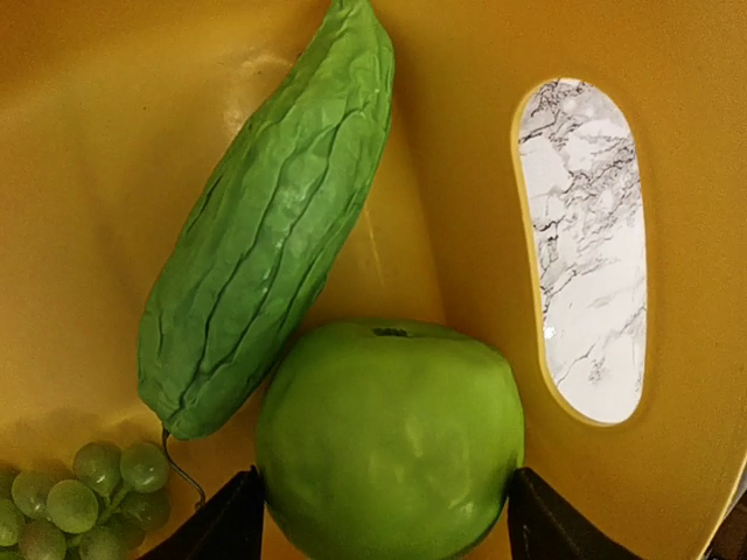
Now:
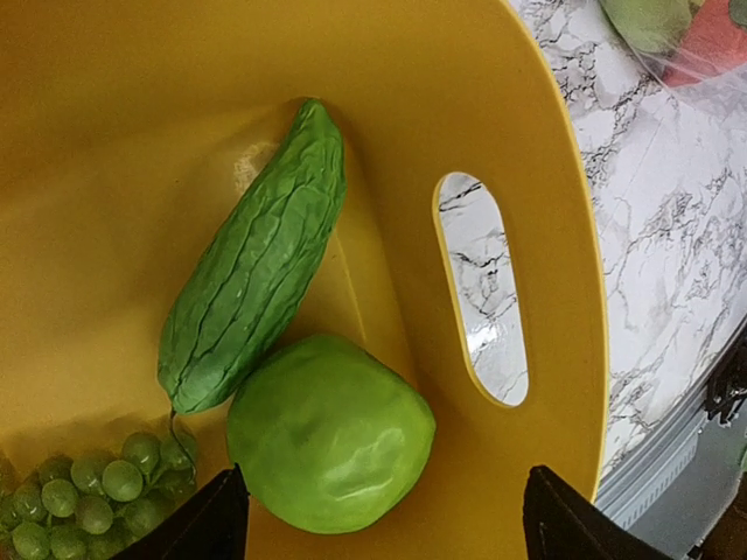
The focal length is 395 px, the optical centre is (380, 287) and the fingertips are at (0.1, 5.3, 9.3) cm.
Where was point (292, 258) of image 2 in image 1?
[340, 216]
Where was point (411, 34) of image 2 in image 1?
out of view
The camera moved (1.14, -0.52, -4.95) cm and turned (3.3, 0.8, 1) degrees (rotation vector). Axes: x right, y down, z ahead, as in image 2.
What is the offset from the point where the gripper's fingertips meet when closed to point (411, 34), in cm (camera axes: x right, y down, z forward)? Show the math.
In image 1: out of view, so can't triangulate
Depth ≈ 8.8 cm
Right of the camera ≈ 0.8 cm
Down from the camera ≈ -6.6 cm
From the fingertips = (right, down, depth) - fingertips = (0.8, -6.6, 8.8) - (0.1, 5.3, 9.3) = (0.7, -11.9, -0.5) cm
If I closed now, would that point be between the fingertips? no
